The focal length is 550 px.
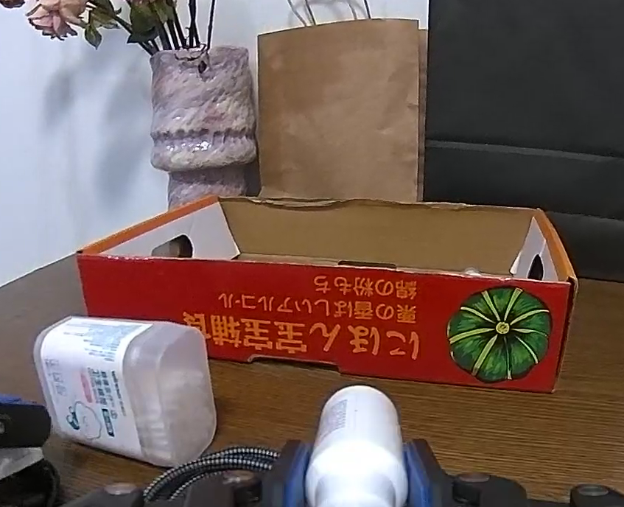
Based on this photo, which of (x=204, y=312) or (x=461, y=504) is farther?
(x=204, y=312)

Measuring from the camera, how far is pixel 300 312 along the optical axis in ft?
1.084

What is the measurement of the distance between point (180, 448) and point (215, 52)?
501 mm

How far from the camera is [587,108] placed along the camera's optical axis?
1.581 feet

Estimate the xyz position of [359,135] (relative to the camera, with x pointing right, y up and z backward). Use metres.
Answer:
(0.053, 0.136, -0.619)

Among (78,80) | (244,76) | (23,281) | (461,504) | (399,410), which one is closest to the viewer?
(461,504)

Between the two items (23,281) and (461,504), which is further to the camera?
(23,281)

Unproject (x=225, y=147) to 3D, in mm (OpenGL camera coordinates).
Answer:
(-105, 129, -649)

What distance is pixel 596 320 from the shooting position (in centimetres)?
40.2

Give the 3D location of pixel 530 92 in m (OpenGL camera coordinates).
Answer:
(0.213, 0.167, -0.502)

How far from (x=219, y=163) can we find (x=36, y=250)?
0.539 metres

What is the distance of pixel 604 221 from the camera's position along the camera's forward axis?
1.629 feet

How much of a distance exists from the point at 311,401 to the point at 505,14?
0.428 metres

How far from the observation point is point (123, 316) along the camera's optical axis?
0.376 m

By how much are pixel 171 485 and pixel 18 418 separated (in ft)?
0.254

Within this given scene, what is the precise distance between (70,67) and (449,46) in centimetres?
64.1

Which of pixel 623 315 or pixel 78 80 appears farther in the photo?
pixel 78 80

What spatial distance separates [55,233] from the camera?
937 millimetres

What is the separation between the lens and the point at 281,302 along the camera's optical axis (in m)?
0.332

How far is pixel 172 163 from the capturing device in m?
0.647

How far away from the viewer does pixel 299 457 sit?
0.392 ft

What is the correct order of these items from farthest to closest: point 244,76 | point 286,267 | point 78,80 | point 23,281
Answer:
point 78,80 > point 244,76 > point 23,281 > point 286,267

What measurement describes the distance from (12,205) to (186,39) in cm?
55.7
